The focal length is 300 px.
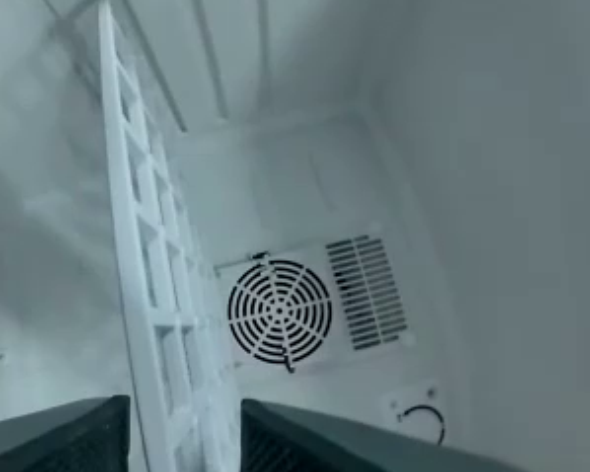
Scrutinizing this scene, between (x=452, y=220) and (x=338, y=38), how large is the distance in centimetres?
15.3

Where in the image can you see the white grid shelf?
(160, 354)

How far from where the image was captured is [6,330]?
0.18 meters

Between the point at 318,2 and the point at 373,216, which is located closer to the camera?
the point at 318,2

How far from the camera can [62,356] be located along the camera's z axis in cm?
19.6

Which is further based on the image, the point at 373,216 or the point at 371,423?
the point at 373,216

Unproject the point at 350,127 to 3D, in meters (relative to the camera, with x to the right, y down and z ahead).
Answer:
(0.054, -0.100, 0.285)

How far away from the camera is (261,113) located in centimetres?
26.5

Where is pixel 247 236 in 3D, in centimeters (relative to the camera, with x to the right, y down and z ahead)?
(-3.9, 0.0, 24.9)

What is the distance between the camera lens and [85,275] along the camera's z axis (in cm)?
21.8

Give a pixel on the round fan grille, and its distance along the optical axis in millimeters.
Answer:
(281, 311), 233 millimeters

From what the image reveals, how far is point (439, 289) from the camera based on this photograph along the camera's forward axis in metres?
0.25

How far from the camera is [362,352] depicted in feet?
0.77

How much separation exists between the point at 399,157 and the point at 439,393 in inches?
7.71

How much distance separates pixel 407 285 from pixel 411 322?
0.099 feet

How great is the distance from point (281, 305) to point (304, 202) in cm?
9.0

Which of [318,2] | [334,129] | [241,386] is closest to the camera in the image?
[318,2]

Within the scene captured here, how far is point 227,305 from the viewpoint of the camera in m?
0.23

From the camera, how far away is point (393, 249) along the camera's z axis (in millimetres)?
263
